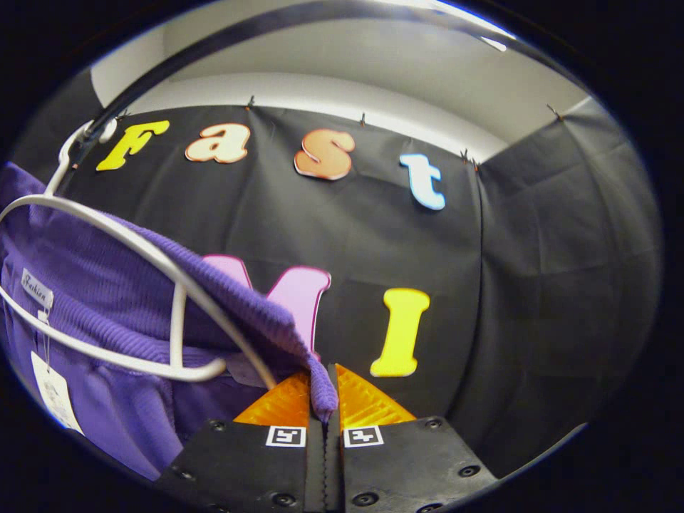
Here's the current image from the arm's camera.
Estimate depth: the spot at pixel (327, 211). Reply in plain English.
About 0.652 m.
Compute the depth of the spot at pixel (434, 231) in camera coordinates. Reply in plain English.
0.739 m from the camera.
How far is the spot at pixel (437, 105) from me, looking through this camera? Reply in plain English.
It's 1.437 m away.
How do the spot at pixel (240, 235) and the spot at pixel (410, 263) compare, which is closer to the camera? Reply in plain English.
The spot at pixel (240, 235), I think.
What is the direct line distance between the spot at pixel (236, 209) and the spot at pixel (240, 235)? Reply in plain English.
Looks like 0.093 m.
Please report the distance between the lens and the spot at pixel (461, 363). Reply in plain English.
It's 0.635 m away.
Find the distance between the spot at pixel (236, 209) and the camera. Reply in plain English.
Roughly 0.578 m.
